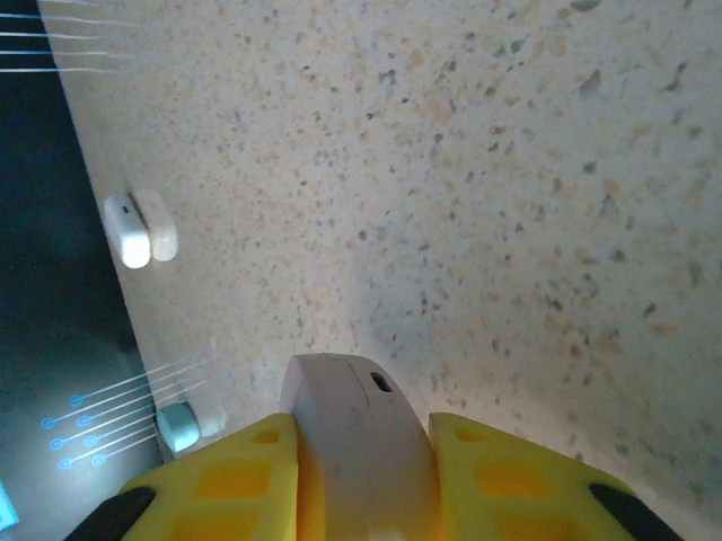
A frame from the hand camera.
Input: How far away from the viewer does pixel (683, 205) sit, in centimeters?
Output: 6 cm
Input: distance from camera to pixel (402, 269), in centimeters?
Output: 12 cm
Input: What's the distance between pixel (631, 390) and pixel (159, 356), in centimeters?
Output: 48 cm
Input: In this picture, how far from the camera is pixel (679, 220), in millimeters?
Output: 66 mm
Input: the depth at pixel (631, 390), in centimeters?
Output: 8 cm
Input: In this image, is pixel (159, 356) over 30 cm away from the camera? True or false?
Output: true
